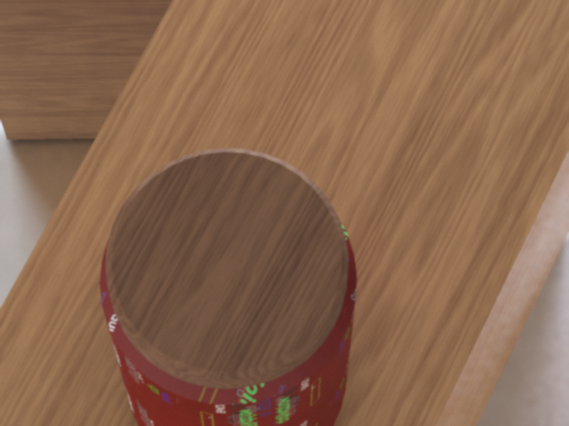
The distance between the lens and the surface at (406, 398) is 76 cm.
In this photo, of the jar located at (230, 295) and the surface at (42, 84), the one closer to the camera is the jar located at (230, 295).
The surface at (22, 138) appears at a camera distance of 144 cm.
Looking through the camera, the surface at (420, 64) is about 80 cm away.
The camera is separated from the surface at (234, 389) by 63 cm.
